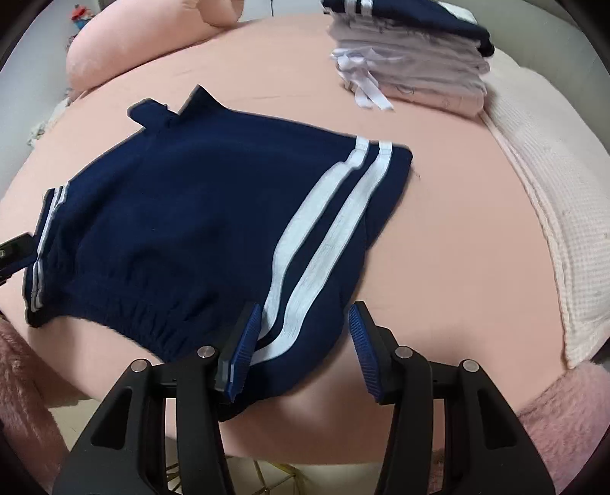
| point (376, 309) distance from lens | 0.138 m |
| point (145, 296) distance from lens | 0.121 m |
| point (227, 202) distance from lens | 0.151 m |
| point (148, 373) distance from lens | 0.060 m |
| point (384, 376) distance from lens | 0.067 m |
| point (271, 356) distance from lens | 0.113 m |
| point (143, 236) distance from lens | 0.134 m |
